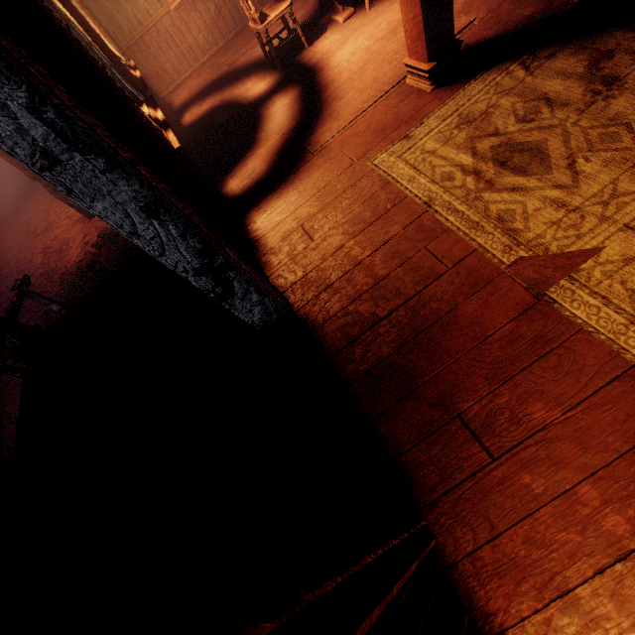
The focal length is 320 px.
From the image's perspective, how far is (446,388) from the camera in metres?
1.77

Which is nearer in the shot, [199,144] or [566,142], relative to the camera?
[566,142]

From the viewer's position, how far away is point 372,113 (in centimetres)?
313

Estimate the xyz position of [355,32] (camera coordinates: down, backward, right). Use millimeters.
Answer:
(-3592, -3998, 481)

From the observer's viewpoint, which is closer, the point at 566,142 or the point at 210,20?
the point at 566,142

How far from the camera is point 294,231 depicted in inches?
113

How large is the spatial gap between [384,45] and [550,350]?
3.81 meters

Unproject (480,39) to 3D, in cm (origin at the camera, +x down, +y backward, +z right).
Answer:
(-258, -294, 151)

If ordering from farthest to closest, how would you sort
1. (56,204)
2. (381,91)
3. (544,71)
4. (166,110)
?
1. (56,204)
2. (166,110)
3. (381,91)
4. (544,71)

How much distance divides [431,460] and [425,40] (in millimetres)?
3198

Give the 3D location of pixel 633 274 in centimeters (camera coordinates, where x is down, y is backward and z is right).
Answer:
(-22, -161, 161)

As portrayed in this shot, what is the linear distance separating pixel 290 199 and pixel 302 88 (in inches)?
74.9

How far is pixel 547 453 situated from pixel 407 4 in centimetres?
331

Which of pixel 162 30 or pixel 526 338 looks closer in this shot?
pixel 526 338

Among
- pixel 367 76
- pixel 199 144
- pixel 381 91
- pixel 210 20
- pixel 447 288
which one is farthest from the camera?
pixel 210 20

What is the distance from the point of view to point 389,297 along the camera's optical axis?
7.12ft

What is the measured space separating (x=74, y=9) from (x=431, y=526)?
5313 millimetres

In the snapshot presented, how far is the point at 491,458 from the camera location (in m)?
1.55

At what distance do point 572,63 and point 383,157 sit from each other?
145cm

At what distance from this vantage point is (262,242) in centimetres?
298

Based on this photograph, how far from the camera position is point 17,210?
34.2 ft

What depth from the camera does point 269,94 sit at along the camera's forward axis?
424 cm

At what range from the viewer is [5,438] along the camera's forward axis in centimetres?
510
